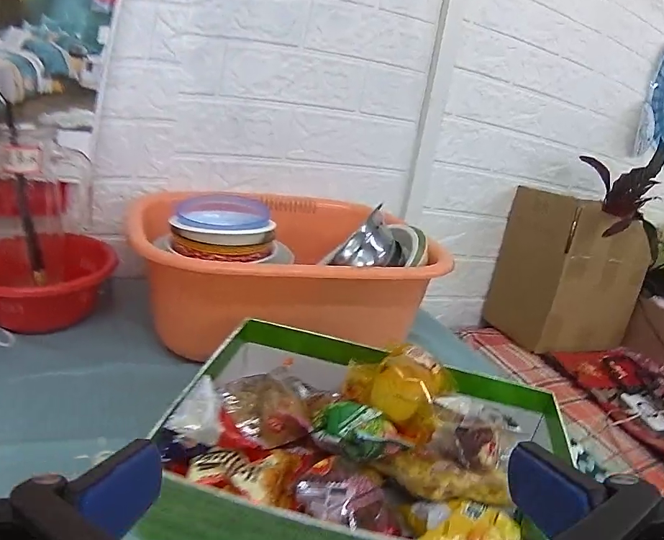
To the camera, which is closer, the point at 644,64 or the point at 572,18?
the point at 572,18

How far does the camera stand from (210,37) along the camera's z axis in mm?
599

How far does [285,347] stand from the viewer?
1.505 feet

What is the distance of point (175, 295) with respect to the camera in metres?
0.466

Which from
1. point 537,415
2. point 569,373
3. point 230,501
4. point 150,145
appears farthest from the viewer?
point 569,373

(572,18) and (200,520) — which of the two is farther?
(572,18)

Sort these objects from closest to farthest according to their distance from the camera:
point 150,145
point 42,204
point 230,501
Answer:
point 230,501
point 42,204
point 150,145

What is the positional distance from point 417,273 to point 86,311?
1.146ft

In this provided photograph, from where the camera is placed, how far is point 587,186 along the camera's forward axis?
3.054ft

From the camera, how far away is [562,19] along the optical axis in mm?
774

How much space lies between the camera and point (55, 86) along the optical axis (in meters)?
0.525

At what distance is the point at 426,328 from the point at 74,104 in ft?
1.654

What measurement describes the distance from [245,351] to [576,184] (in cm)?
73.7

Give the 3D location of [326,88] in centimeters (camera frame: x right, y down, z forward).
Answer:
(-0.8, -24.1, 68.3)

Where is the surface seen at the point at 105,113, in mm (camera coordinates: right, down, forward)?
(-269, -192, 583)

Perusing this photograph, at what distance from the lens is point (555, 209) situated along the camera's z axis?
0.788 meters

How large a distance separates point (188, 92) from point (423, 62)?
328mm

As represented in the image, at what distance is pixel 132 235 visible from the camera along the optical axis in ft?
1.534

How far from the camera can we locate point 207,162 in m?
0.659

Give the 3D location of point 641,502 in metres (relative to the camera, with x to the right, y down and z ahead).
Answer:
(0.055, 0.040, 0.077)

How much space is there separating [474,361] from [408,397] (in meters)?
0.272

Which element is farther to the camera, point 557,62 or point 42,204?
point 557,62

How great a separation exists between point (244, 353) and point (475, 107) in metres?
0.539
